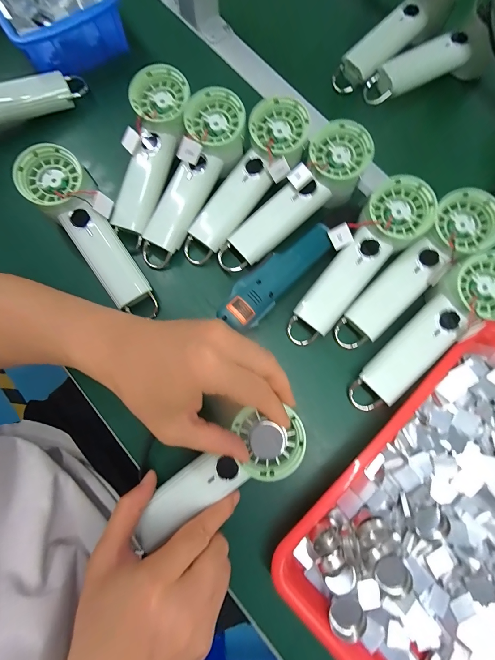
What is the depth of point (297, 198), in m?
0.290
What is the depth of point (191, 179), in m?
0.289
